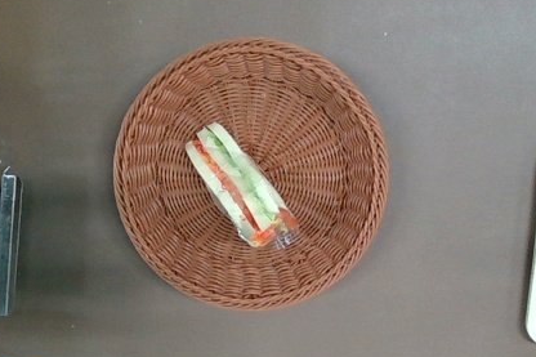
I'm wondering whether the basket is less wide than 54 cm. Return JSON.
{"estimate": true}

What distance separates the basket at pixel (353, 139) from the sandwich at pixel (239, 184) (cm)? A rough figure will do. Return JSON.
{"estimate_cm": 14}

